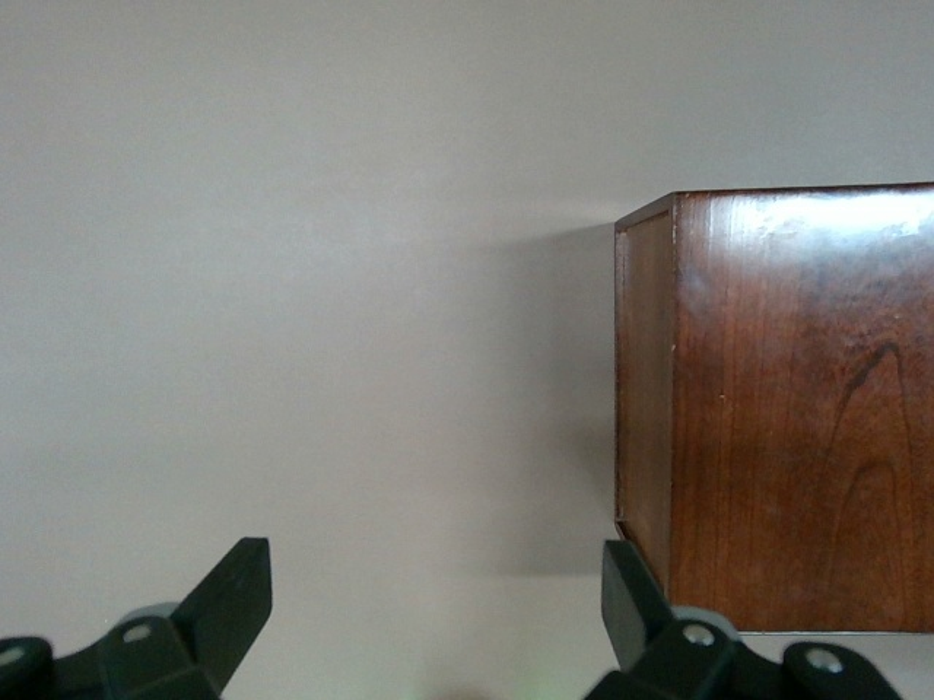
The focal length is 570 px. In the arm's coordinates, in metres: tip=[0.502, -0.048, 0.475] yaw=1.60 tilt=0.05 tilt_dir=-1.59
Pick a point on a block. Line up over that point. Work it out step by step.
Block: pixel (777, 306)
Spot straight below the gripper: (485, 375)
Error right in the image ≈ 0.222 m
Error up in the image ≈ 0.074 m
Image right, in the arm's axes = (cos(yaw), sin(yaw)) = (cos(1.60), sin(1.60)) = (-0.029, 1.000)
Image up, in the arm's axes = (-sin(yaw), cos(yaw)) = (-1.000, -0.029)
Move = error right × image right + error up × image up = 0.222 × (-0.029, 1.000) + 0.074 × (-1.000, -0.029) = (-0.080, 0.220) m
New position = tip + move = (0.502, -0.048) + (-0.080, 0.220) = (0.422, 0.172) m
Distance to move = √((-0.080)² + 0.220²) = 0.234 m
Already lined up (within 0.02 m)? 0.234 ≥ 0.02, so no
